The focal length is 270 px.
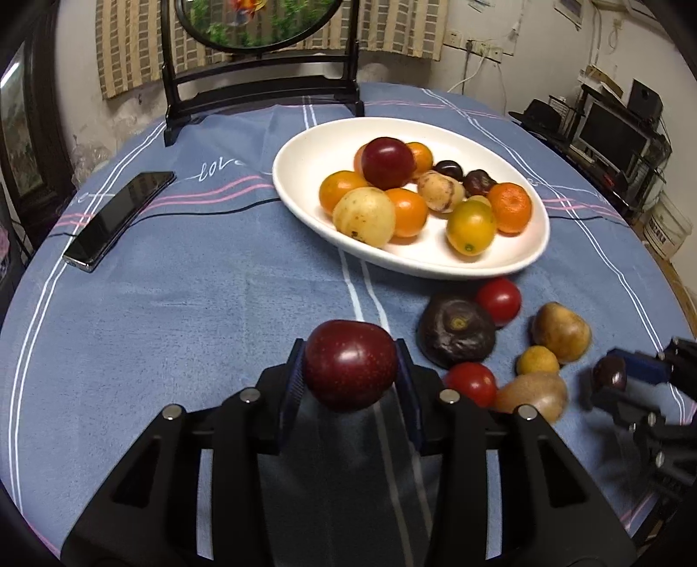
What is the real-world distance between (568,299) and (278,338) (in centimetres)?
22.5

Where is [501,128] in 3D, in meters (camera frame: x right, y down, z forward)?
(0.313, -0.303, 0.420)

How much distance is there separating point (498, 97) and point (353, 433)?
1519mm

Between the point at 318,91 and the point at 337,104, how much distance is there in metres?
0.050

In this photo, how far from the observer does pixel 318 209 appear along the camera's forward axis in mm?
205

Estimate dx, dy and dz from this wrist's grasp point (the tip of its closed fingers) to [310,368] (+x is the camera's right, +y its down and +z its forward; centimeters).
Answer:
(-1.4, 0.0, -3.3)

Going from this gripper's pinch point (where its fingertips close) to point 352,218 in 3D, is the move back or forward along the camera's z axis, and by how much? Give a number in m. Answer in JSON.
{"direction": "forward", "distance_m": 0.021}

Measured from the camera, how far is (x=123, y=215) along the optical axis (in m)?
0.198

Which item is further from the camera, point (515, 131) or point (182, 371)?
point (515, 131)

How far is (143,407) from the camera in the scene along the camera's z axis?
0.342ft

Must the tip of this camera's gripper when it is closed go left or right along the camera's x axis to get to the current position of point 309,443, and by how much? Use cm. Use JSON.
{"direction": "left", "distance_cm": 1.8}

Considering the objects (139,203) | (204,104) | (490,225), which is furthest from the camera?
(204,104)

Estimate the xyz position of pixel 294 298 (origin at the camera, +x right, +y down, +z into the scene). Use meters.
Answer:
(-0.032, 0.014, 0.160)

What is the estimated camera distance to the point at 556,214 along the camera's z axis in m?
0.248

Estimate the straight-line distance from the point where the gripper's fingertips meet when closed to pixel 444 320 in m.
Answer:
0.053

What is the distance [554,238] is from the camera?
0.218m

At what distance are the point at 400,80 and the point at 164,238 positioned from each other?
116.3 cm

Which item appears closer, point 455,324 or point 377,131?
point 455,324

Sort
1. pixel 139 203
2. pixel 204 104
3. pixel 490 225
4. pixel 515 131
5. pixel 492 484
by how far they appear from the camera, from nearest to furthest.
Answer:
pixel 492 484
pixel 490 225
pixel 139 203
pixel 204 104
pixel 515 131

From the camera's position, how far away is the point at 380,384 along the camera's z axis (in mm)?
94

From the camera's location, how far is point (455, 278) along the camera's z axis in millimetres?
149

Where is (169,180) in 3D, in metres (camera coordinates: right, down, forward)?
(-0.207, -0.111, 0.245)

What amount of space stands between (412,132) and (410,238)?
18.5 cm

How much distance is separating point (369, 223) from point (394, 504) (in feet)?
0.492

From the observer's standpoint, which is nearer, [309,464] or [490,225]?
[309,464]

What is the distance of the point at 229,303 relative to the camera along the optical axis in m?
0.154

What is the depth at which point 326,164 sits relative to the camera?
0.835 feet
